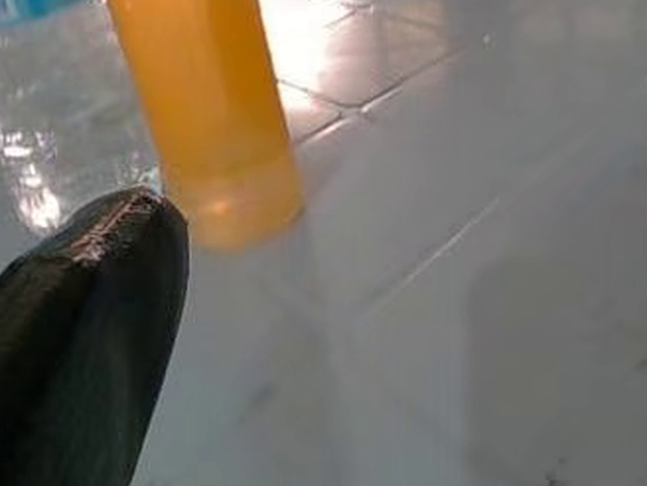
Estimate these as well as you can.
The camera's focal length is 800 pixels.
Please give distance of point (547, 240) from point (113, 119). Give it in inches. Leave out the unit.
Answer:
6.8
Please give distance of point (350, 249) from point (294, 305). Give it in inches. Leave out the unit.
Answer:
1.3
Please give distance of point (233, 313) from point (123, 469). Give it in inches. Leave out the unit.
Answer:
7.6
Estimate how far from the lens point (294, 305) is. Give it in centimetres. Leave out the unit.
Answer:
27.1
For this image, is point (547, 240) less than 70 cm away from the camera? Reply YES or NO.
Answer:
YES.
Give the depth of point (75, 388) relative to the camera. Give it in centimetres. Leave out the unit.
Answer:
7.1
